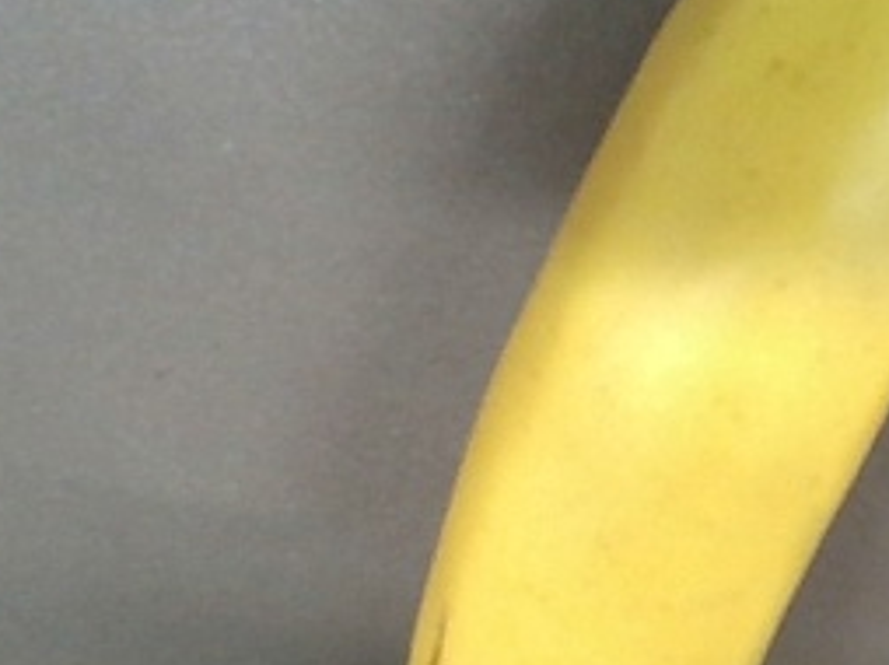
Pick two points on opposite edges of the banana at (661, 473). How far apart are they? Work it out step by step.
Physical size: about 3.6 cm
Edge pixels: (479, 412), (824, 528)
Size in pixels = sqrt((824 - 479)^2 + (528 - 412)^2) = 364 px
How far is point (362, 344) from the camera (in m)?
0.160
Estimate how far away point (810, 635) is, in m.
0.168
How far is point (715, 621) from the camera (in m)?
0.131
